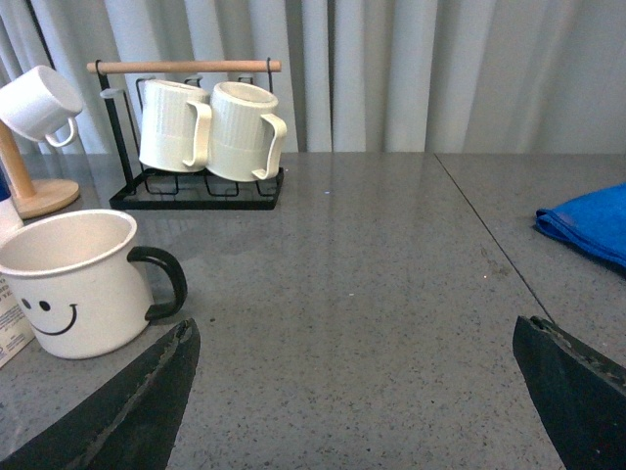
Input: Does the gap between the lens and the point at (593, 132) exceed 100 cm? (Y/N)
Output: N
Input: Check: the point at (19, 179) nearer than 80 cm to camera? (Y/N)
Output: Y
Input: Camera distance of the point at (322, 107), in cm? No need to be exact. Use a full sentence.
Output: Seen from the camera, the point at (322, 107) lies at a depth of 71 cm.
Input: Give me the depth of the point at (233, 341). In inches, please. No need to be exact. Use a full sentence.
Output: From the lens, the point at (233, 341) is about 12 in away.
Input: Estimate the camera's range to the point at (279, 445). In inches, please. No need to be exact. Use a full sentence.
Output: The camera is separated from the point at (279, 445) by 9 in.
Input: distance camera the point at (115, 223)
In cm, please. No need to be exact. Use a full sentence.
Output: The z-distance from the camera to the point at (115, 223) is 32 cm.
